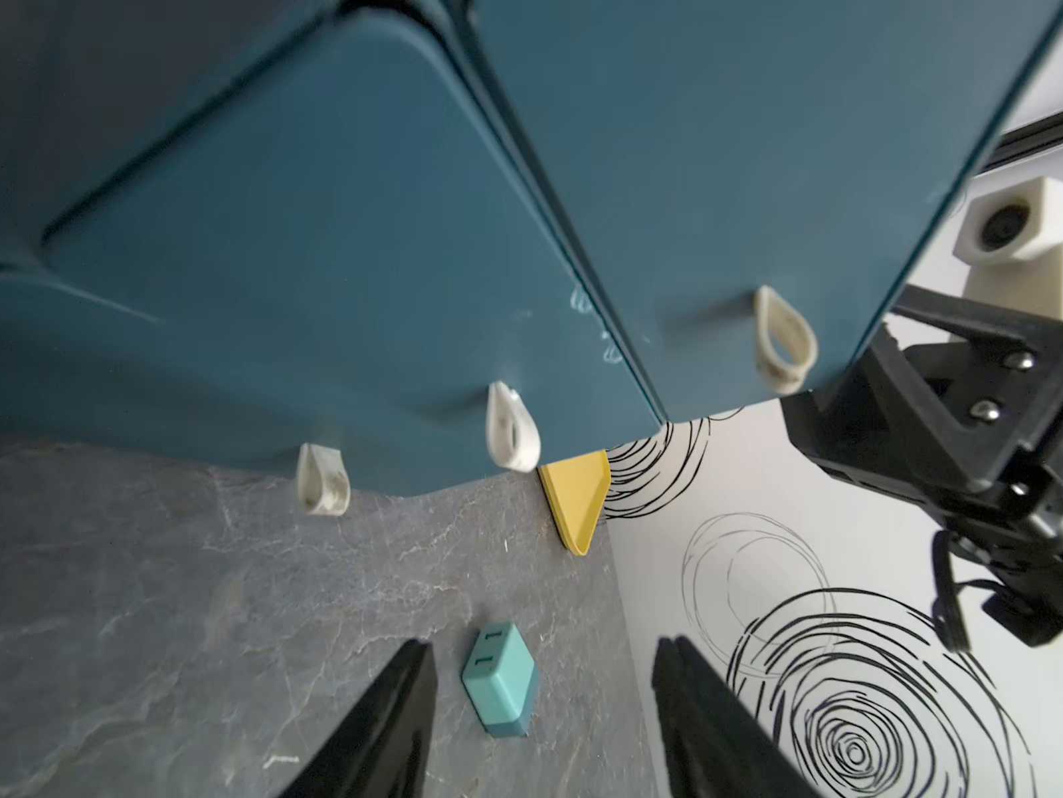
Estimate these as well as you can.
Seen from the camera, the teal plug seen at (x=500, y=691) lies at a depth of 25.5 centimetres.
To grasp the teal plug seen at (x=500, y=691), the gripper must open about 4.6 centimetres.
